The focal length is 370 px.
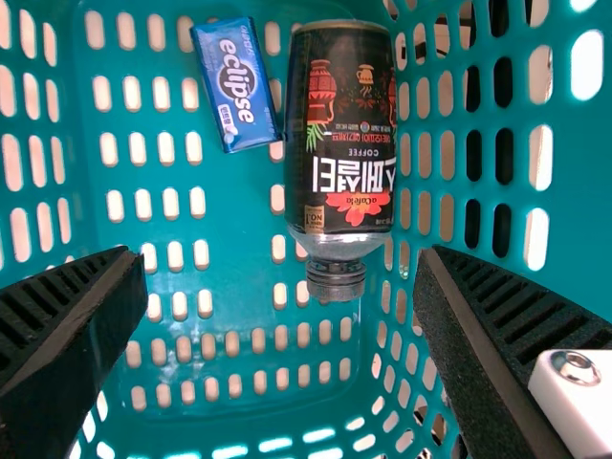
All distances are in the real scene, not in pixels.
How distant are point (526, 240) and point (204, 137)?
19.6cm

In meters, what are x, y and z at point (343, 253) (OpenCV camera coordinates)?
(0.023, 0.018, 0.225)

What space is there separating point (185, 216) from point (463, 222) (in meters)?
0.18

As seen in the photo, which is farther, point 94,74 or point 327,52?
point 94,74

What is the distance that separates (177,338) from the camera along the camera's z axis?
27.5 centimetres

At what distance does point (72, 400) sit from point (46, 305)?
22 millimetres

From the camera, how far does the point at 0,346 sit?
71mm

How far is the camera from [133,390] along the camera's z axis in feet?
0.90

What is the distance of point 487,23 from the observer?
160mm

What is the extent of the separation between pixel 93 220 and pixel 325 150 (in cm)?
15.8

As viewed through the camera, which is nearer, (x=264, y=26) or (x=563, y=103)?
(x=563, y=103)

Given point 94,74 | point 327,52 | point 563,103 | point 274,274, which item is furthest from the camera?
point 274,274

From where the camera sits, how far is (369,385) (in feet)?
0.98

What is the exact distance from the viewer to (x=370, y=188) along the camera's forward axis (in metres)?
0.21

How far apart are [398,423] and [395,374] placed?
1.33 inches

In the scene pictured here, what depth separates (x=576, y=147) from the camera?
133 millimetres

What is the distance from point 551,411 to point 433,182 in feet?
0.52

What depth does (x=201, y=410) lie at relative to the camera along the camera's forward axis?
0.950ft

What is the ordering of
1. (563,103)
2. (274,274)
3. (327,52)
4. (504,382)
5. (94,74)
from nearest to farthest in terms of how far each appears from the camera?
(504,382) → (563,103) → (327,52) → (94,74) → (274,274)

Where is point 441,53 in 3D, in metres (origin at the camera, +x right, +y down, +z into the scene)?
(0.069, -0.087, 0.188)

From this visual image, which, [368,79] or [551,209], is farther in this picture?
[368,79]

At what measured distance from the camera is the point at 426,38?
19.6 cm

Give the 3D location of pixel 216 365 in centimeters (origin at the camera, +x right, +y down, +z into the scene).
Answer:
(-6.9, 10.9, 28.6)
